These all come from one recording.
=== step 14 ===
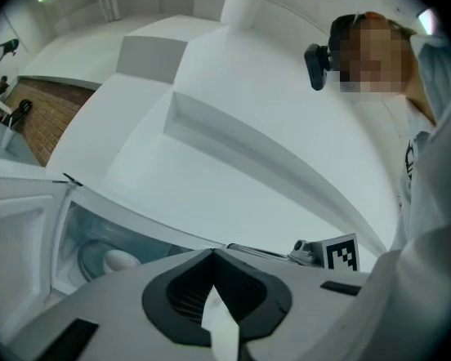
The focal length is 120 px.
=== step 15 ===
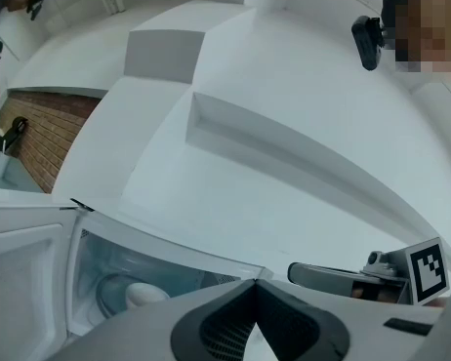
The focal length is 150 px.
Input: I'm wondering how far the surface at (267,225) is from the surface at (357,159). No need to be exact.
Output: My estimate is 48 cm.
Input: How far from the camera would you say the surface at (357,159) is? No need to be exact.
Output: Its depth is about 46 cm.
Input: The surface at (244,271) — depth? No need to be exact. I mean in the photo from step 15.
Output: About 24 cm from the camera.
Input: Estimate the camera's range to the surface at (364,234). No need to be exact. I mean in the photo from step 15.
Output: 51 cm from the camera.
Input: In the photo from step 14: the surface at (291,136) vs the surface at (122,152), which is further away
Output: It's the surface at (291,136).
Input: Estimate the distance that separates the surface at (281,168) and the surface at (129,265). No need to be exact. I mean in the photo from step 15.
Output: Just about 67 cm.
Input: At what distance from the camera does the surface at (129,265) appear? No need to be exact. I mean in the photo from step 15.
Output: Roughly 39 cm from the viewpoint.
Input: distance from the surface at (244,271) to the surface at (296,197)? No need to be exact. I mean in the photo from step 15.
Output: roughly 45 cm
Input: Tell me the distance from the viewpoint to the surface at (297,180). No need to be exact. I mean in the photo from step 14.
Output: Roughly 73 cm from the viewpoint.
